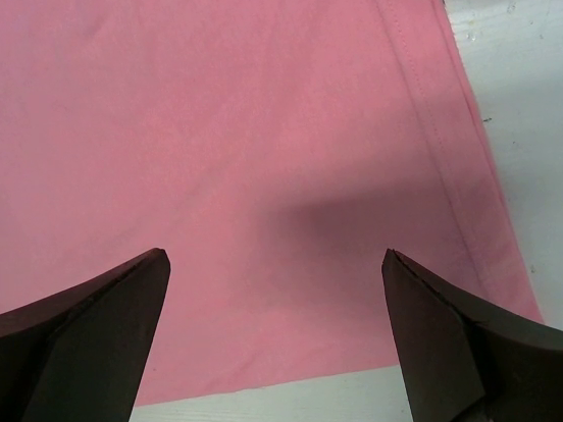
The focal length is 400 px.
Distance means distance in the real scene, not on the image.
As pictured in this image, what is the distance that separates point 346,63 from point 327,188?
0.065 metres

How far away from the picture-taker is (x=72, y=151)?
0.259 metres

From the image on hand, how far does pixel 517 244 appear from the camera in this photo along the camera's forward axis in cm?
20.3

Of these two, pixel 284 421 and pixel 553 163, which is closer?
pixel 553 163

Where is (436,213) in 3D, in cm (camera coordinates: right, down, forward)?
(8.2, 0.1, 20.9)

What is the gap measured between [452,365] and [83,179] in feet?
0.821

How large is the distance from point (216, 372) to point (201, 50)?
0.716 ft

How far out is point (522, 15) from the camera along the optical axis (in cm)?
17.0

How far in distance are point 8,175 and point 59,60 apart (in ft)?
0.315

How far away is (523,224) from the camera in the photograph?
0.653 ft

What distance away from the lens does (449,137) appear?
19.5 centimetres

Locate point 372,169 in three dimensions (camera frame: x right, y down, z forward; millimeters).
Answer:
(48, -22, 211)

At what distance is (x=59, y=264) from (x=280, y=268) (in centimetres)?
17.0

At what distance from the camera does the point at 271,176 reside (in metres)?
0.228

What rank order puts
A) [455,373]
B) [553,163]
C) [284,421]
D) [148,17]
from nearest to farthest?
[455,373] < [553,163] < [148,17] < [284,421]

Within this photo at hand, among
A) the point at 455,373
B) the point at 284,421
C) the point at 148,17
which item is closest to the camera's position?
the point at 455,373

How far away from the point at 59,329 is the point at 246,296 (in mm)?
184

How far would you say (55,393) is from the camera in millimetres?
80

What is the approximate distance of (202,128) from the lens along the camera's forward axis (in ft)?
0.754

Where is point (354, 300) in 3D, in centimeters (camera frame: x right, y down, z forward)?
(4.4, 5.4, 24.1)

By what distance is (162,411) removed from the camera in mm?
322

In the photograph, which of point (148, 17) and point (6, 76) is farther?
point (6, 76)

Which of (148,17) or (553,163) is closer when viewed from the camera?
(553,163)
